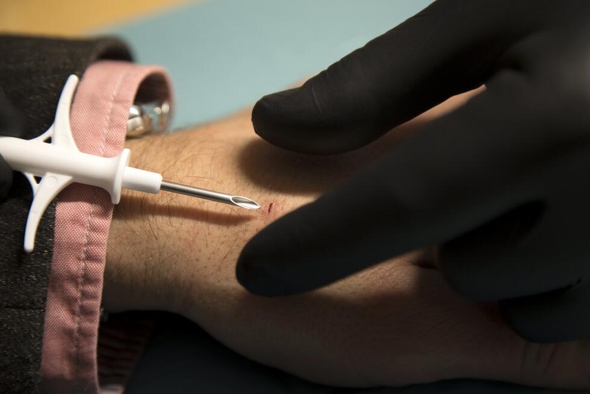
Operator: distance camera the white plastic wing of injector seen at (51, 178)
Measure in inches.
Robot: 7.6
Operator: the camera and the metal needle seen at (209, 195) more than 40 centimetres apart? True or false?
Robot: False.
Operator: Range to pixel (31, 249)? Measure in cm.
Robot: 19.1
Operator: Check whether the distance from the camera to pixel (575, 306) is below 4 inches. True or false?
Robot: False.
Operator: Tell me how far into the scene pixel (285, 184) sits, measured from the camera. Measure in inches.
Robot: 8.3
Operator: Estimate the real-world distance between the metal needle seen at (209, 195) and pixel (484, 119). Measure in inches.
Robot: 3.2
